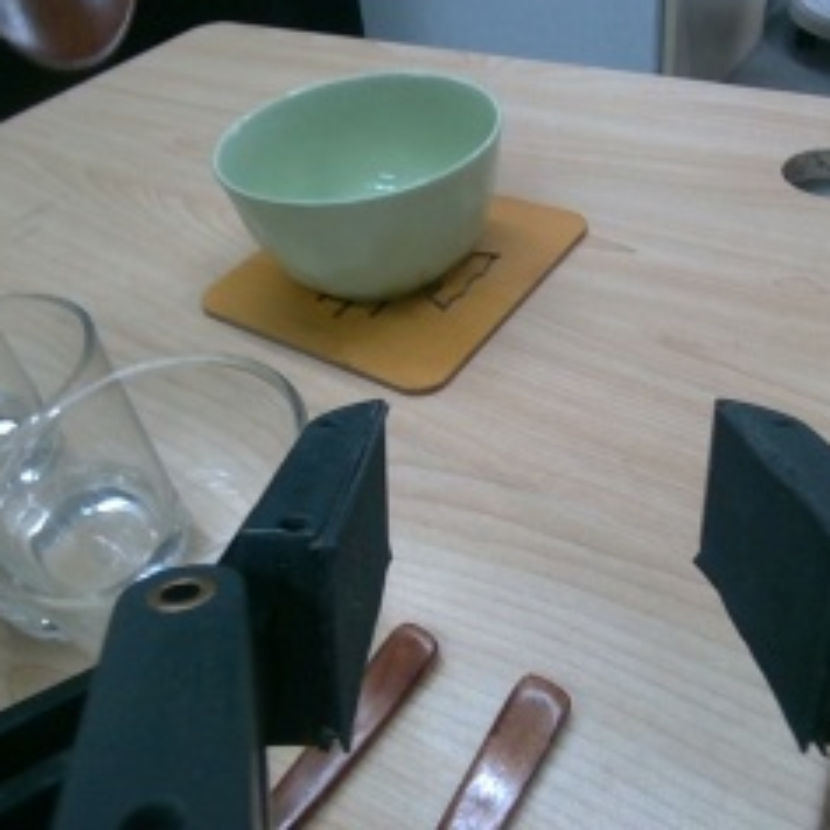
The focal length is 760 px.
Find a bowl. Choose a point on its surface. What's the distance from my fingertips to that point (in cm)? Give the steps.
Where the fingertips would meet: pixel (544, 454), depth ≈ 11.2 cm
Bowl: pixel (355, 166), depth ≈ 37.4 cm
Ahead = object depth − fingertip depth = 37.4 − 11.2 = 26.2 cm
Right of the fingertips ≈ -7.2 cm
Down from the fingertips ≈ -12.6 cm
Total distance = √(ahead² + right² + down²) = √(26.2² + (-7.2)² + (-12.6)²) = 30.0 cm
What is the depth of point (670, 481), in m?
0.255
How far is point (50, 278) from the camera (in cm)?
39.2
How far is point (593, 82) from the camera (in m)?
0.489
